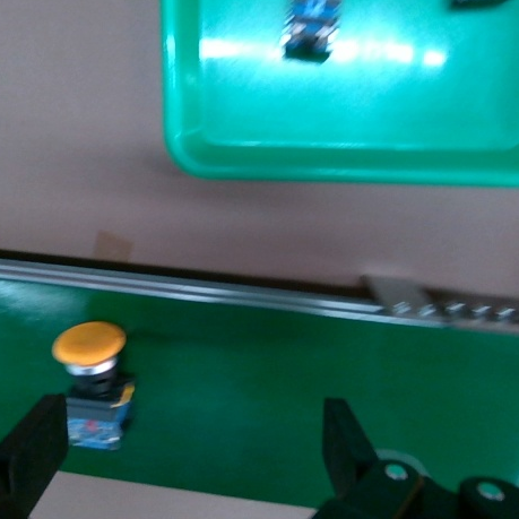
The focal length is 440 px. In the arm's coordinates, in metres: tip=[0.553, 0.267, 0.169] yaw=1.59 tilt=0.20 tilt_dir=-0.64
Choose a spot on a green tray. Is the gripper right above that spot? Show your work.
Green tray: pixel (430, 94)
Spot straight below the gripper: (229, 301)
Gap right in the picture ~ 0.124 m
Gap up in the picture ~ 0.121 m
Picture right, in the arm's axes = (cos(yaw), sin(yaw)) = (cos(1.59), sin(1.59)) = (-0.019, 1.000)
Picture up, in the arm's axes = (-sin(yaw), cos(yaw)) = (-1.000, -0.019)
Move = gap right * picture right + gap up * picture up = 0.124 * (-0.019, 1.000) + 0.121 * (-1.000, -0.019) = (-0.123, 0.122) m
New position = tip + move = (0.553, 0.267) + (-0.123, 0.122) = (0.430, 0.389) m
Distance to move = sqrt((-0.123)**2 + 0.122**2) = 0.173 m
Lined up (within 0.02 m)? 0.173 >= 0.02, so no
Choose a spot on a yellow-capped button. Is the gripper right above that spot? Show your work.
Yellow-capped button: pixel (93, 343)
Spot straight below the gripper: (229, 301)
Gap right in the picture ~ -0.082 m
Gap up in the picture ~ -0.023 m
Picture right, in the arm's axes = (cos(yaw), sin(yaw)) = (cos(1.59), sin(1.59)) = (-0.019, 1.000)
Picture up, in the arm's axes = (-sin(yaw), cos(yaw)) = (-1.000, -0.019)
Move = gap right * picture right + gap up * picture up = -0.082 * (-0.019, 1.000) + (-0.023) * (-1.000, -0.019) = (0.025, -0.082) m
New position = tip + move = (0.553, 0.267) + (0.025, -0.082) = (0.578, 0.185) m
Distance to move = sqrt(0.025**2 + (-0.082)**2) = 0.086 m
Lined up (within 0.02 m)? 0.086 >= 0.02, so no
